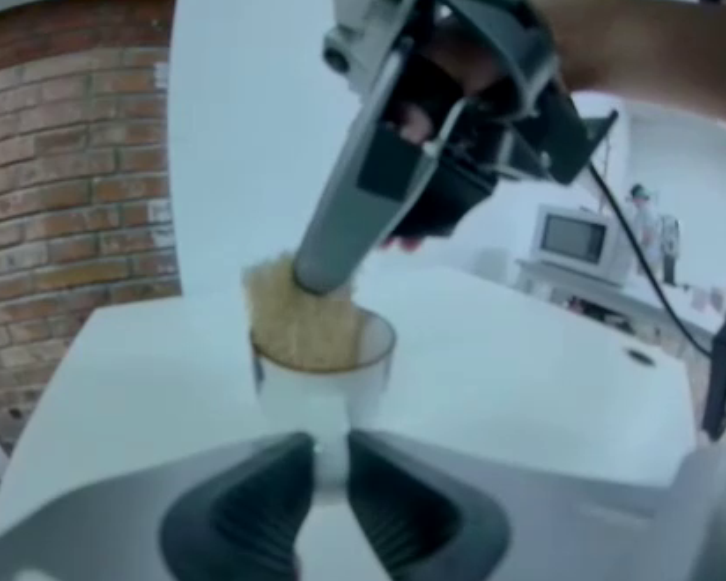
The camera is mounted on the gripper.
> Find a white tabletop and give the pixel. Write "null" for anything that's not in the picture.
534,381
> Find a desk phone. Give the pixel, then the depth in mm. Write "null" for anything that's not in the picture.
null
